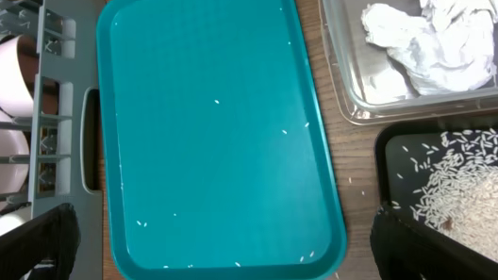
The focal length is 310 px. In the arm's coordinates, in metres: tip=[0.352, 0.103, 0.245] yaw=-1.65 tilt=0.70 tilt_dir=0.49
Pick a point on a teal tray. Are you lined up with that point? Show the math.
Teal tray: pixel (224, 209)
Where the gripper would land if lowered vertically: (322, 175)
Offset right in the image ~ -0.113 m
Offset up in the image ~ -0.044 m
Image right, in the arm's axes = (cos(yaw), sin(yaw)) = (cos(-1.65), sin(-1.65)) = (-0.079, -0.997)
Image up, in the arm's axes = (-sin(yaw), cos(yaw)) = (0.997, -0.079)
Move = offset right * image right + offset up * image up = -0.113 * (-0.079, -0.997) + (-0.044) * (0.997, -0.079) = (-0.035, 0.116) m
New position = tip + move = (0.352, 0.103) + (-0.035, 0.116) = (0.317, 0.219) m
Length of the move = sqrt((-0.035)**2 + 0.116**2) = 0.121 m
Lined up (within 0.02 m)? 0.121 >= 0.02, so no
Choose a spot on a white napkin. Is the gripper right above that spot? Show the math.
White napkin: pixel (439, 41)
Where the gripper would land if lowered vertically: (322, 175)
Offset right in the image ~ 0.105 m
Offset up in the image ~ 0.118 m
Image right, in the arm's axes = (cos(yaw), sin(yaw)) = (cos(-1.65), sin(-1.65)) = (-0.079, -0.997)
Image up, in the arm's axes = (-sin(yaw), cos(yaw)) = (0.997, -0.079)
Move = offset right * image right + offset up * image up = 0.105 * (-0.079, -0.997) + 0.118 * (0.997, -0.079) = (0.109, -0.114) m
New position = tip + move = (0.352, 0.103) + (0.109, -0.114) = (0.461, -0.011) m
Length of the move = sqrt(0.109**2 + (-0.114)**2) = 0.158 m
Lined up (within 0.02 m)? 0.158 >= 0.02, so no
